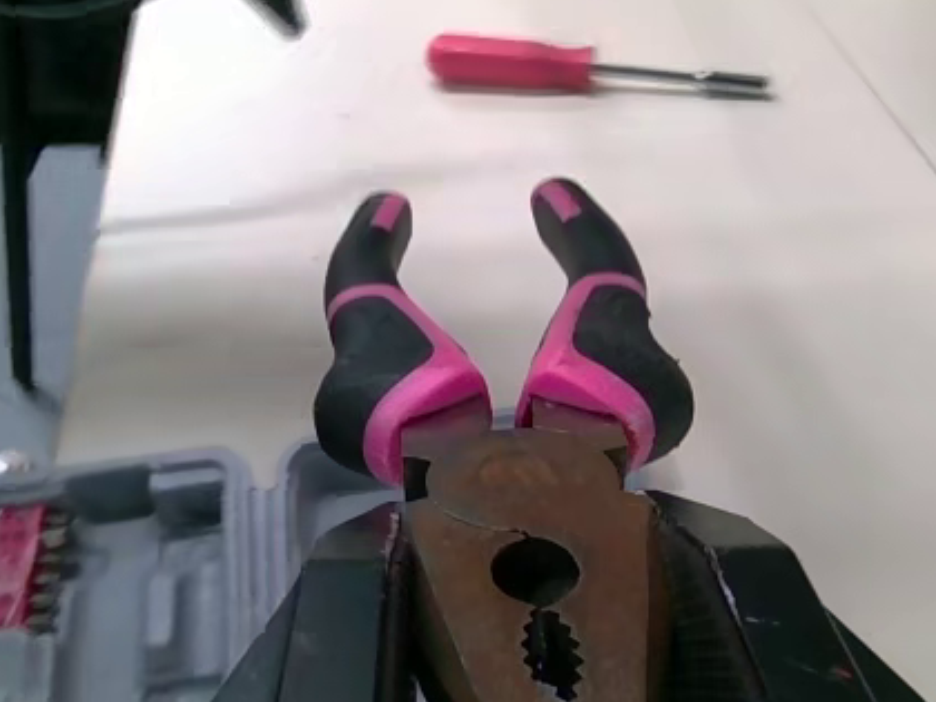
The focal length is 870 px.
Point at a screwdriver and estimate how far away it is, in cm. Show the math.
Position in the image: (460, 59)
Opposite edges: (428, 57), (767, 85)
Span in the image = sqrt((767 - 428)**2 + (85 - 57)**2) = 340 px
True span ~ 17.6 cm
Depth = focal length * true span / span in the image = 870 * 17.6 / 340 = 45.0 cm
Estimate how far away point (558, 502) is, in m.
0.09
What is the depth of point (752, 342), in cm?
34.6
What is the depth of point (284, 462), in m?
0.29
